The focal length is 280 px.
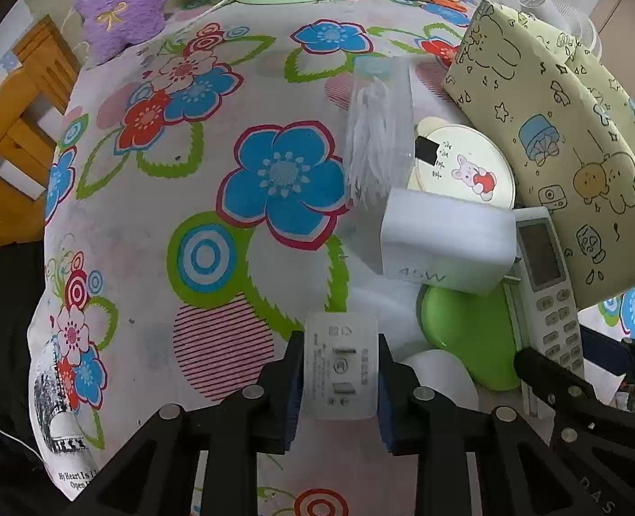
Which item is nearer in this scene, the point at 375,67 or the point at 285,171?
the point at 375,67

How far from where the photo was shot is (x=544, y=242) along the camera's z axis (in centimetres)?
12.1

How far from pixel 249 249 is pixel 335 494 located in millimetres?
146

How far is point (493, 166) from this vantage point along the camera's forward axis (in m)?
0.148

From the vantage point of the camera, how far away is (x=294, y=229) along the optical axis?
0.152m

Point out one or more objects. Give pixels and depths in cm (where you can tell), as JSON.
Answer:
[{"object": "bigger white adapter", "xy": [445, 246], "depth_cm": 9.7}, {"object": "purple plush toy", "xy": [119, 2]}, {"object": "flowered tablecloth", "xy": [195, 178], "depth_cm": 16.3}, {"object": "clear plastic box", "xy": [379, 142]}, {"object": "small white charger", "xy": [341, 366], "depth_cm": 8.6}, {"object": "round cream tin", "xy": [462, 169], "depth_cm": 14.8}]

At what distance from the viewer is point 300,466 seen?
11.6 cm

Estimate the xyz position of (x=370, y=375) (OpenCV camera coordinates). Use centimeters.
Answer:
(1.7, 3.9, 8.5)

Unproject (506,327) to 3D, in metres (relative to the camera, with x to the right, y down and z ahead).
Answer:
(0.107, 0.039, 0.127)

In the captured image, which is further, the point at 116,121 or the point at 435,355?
the point at 116,121

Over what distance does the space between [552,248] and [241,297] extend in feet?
0.591

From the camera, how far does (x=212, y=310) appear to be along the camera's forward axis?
14.0 centimetres

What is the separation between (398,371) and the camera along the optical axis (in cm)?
8.4

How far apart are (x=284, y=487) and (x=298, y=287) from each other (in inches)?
4.48

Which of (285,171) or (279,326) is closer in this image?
(279,326)

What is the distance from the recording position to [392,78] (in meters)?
0.117

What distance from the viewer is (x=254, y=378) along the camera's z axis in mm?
130

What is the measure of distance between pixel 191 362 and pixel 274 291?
0.201 feet
